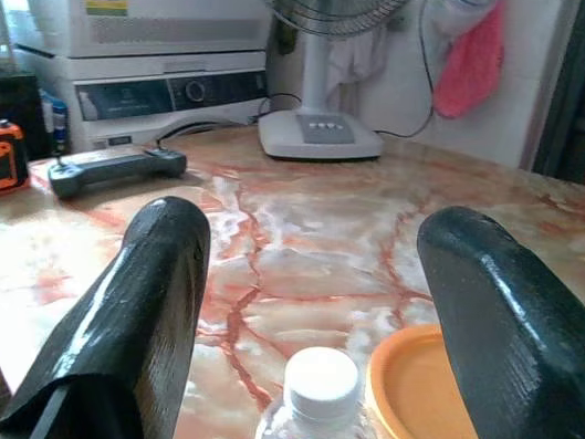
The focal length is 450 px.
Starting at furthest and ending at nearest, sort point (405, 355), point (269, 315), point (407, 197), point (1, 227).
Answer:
point (407, 197)
point (1, 227)
point (269, 315)
point (405, 355)

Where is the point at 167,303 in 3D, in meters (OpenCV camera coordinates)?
(-0.019, 0.013, 0.069)

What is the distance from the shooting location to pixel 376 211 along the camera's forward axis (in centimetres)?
65.1

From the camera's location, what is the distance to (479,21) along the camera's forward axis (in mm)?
942

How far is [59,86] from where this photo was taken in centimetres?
103.4

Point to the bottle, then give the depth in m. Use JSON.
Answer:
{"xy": [316, 421], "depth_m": 0.180}

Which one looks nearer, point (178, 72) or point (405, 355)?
point (405, 355)

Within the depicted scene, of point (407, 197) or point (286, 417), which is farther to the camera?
point (407, 197)

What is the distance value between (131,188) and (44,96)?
1.808 feet

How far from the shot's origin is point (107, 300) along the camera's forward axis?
65 millimetres

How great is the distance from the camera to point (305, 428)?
0.183 meters

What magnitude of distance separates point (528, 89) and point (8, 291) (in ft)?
3.314

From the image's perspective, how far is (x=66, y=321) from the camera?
6.5 centimetres

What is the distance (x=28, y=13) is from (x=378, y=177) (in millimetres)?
955

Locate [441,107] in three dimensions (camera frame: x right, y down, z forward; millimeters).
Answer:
(343, -257, 1022)

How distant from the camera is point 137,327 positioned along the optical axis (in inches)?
2.45

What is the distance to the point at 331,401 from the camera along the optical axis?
6.91 inches

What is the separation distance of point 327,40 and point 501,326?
892mm
